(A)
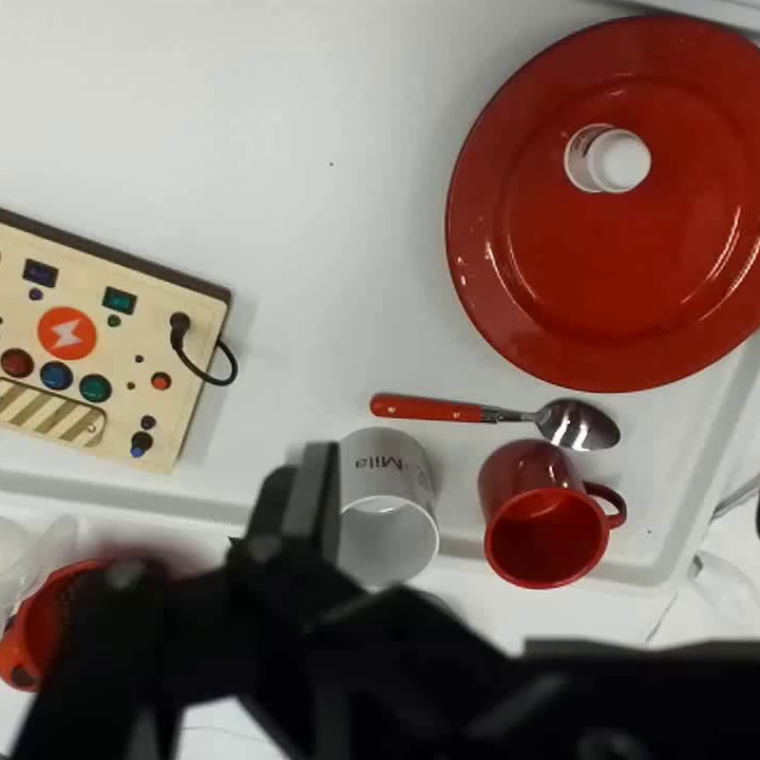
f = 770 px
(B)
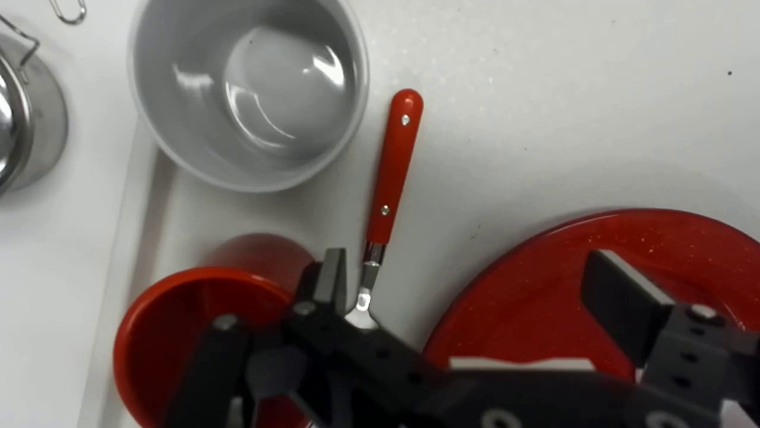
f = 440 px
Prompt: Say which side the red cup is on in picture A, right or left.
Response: right

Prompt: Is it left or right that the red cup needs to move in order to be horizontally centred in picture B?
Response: right

